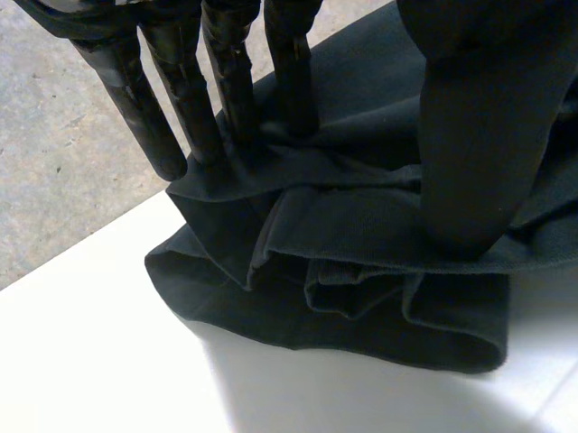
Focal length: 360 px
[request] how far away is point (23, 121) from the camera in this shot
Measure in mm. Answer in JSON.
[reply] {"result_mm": 460}
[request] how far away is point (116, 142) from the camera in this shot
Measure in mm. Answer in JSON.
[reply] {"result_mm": 515}
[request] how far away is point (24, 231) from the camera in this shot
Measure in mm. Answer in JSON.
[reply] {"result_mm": 485}
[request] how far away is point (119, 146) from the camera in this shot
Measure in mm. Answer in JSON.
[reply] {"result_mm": 518}
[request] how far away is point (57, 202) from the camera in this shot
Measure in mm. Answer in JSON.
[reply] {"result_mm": 496}
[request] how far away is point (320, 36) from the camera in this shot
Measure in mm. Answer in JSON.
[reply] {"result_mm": 626}
